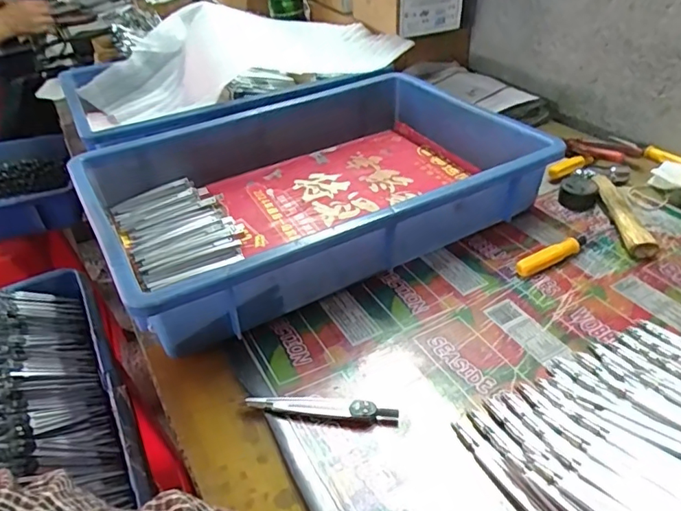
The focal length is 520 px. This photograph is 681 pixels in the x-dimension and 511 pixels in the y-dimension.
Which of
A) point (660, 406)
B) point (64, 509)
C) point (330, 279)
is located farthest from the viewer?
point (330, 279)

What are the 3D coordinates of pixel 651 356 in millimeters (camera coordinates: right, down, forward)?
(227, 73, 380)

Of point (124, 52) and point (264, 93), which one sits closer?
point (264, 93)

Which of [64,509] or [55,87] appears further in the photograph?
[55,87]

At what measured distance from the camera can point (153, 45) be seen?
2.686 ft

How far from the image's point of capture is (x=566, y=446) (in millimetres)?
320

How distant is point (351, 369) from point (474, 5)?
0.630 metres

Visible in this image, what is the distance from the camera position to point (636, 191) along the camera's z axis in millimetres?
578

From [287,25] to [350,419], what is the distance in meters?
0.741

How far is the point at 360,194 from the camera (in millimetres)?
604

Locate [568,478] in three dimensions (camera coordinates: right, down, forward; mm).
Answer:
(133, 129, 302)

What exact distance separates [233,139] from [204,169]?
50mm

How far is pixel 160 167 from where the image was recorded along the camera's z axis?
1.983ft

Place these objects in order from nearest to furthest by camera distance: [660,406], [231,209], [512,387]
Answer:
1. [660,406]
2. [512,387]
3. [231,209]

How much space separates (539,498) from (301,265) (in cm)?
22.7

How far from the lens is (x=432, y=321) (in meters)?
0.440

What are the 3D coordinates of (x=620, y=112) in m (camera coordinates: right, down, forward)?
(0.353, -0.180, 0.656)

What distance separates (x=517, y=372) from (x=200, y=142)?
0.427 metres

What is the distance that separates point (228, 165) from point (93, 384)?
297 millimetres

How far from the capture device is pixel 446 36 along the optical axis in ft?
2.638

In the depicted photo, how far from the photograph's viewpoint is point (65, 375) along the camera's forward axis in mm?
569

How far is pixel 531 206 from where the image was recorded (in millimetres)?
561

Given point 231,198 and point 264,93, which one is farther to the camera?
point 264,93
